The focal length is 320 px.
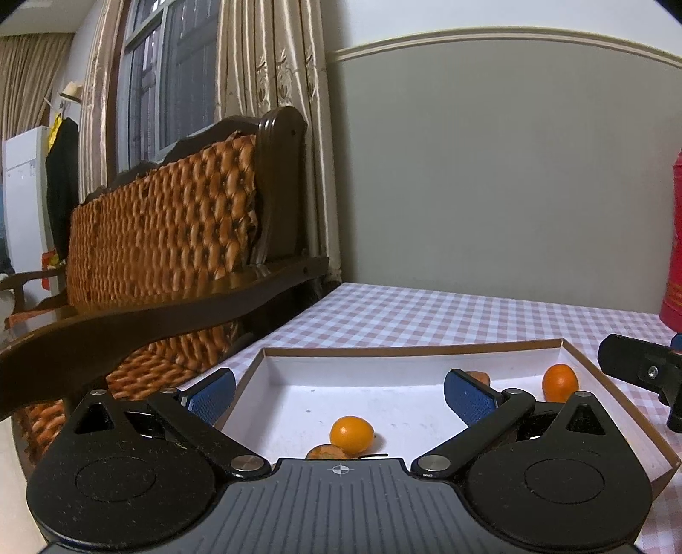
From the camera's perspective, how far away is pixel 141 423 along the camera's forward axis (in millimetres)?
77

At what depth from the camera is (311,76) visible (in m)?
0.588

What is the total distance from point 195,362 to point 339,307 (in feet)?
1.221

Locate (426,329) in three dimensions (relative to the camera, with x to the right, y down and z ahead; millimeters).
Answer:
(124, 51, 450)

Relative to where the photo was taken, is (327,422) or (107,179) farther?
(107,179)

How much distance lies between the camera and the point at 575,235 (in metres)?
0.473

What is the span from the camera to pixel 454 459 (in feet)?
0.201

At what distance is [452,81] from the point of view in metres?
0.504

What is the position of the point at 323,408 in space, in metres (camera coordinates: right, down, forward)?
(-0.016, 0.107, 0.285)

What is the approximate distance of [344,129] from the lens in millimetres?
649

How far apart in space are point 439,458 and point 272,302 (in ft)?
1.724

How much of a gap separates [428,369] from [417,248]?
39.2cm

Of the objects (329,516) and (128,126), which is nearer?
(329,516)

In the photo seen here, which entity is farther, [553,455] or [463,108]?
[463,108]

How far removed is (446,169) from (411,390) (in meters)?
0.455

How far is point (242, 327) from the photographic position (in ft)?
1.912

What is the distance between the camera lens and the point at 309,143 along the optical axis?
2.092 ft
